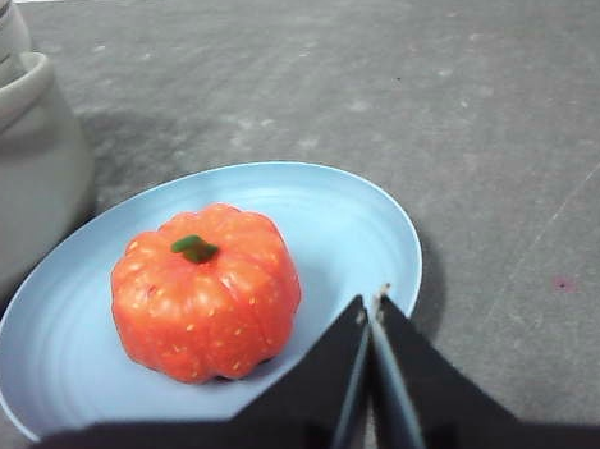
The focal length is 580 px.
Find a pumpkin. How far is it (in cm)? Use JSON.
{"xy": [205, 292], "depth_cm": 22.6}
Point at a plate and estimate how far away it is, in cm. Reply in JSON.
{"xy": [337, 215], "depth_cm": 33.6}
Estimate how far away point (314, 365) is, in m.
0.094
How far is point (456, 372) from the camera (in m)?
0.093
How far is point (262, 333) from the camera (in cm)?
23.7
